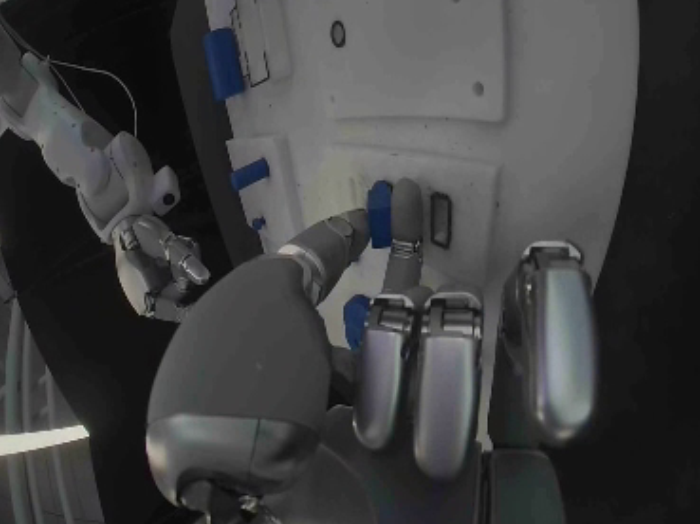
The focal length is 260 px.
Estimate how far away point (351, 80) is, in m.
0.13
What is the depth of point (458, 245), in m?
0.12
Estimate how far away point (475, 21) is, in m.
0.07
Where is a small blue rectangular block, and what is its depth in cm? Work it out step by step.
Position in the image: (222, 59)
Endpoints: (217, 29), (230, 96)
Span in the image = √((230 − 217)² + (96 − 29)²) = 68 px
Physical span ≈ 6.0 cm
Depth = focal length × physical span ÷ span in the image = 260 × 6.0 ÷ 68 = 22.9 cm
